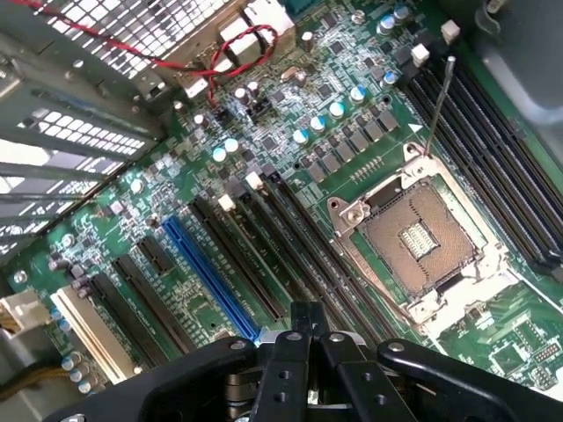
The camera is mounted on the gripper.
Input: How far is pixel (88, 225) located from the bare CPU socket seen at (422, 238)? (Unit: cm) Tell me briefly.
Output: Roughly 21.2 cm.
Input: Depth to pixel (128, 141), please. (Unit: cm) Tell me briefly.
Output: Around 18.8 cm.
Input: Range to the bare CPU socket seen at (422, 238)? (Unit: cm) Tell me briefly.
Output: 20.9 cm from the camera.
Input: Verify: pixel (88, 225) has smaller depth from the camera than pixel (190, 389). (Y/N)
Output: N.
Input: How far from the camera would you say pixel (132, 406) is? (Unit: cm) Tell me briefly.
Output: Close to 7.5 cm.
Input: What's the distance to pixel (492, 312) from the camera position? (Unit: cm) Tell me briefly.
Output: Roughly 20.9 cm from the viewpoint.
